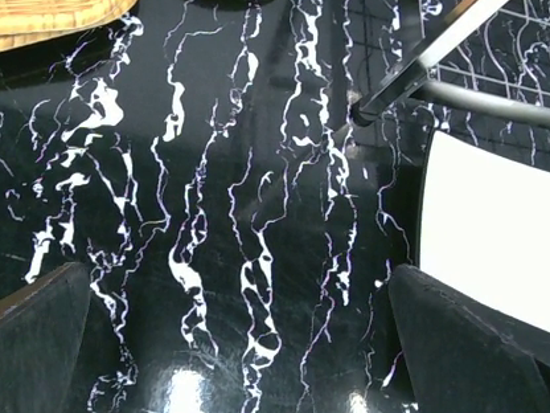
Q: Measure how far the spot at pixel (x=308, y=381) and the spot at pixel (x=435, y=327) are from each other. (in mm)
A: ~278 millimeters
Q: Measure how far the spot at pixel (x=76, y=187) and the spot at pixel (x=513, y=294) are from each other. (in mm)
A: ~360 millimeters
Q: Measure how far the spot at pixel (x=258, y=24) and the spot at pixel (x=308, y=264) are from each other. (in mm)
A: ~215 millimeters
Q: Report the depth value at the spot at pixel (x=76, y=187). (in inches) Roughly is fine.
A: Looks like 14 inches.
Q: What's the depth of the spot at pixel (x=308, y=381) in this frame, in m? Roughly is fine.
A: About 0.38 meters from the camera.
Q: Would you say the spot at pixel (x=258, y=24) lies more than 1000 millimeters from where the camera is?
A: nope
